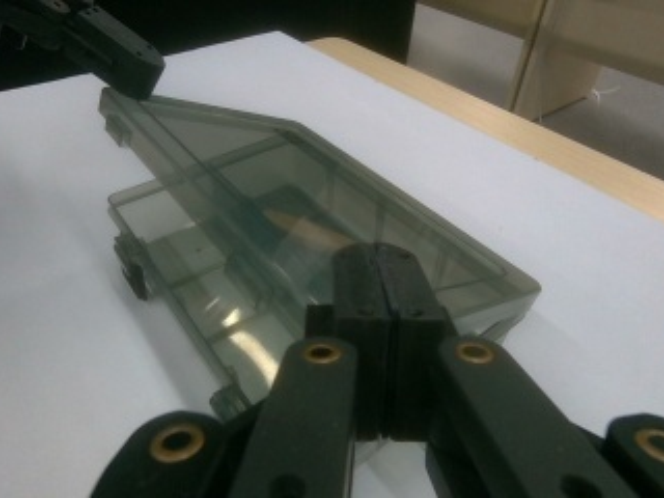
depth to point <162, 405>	8.2in.
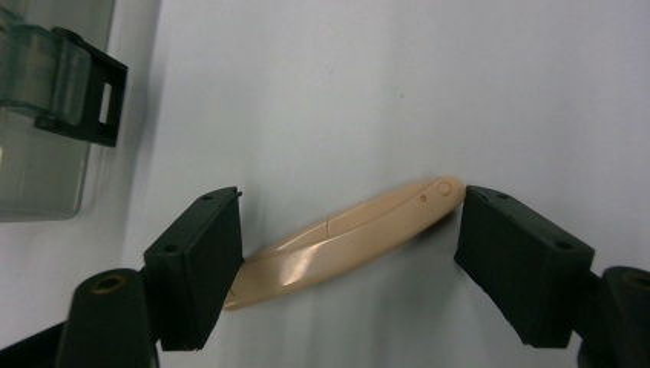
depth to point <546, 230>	2.6in.
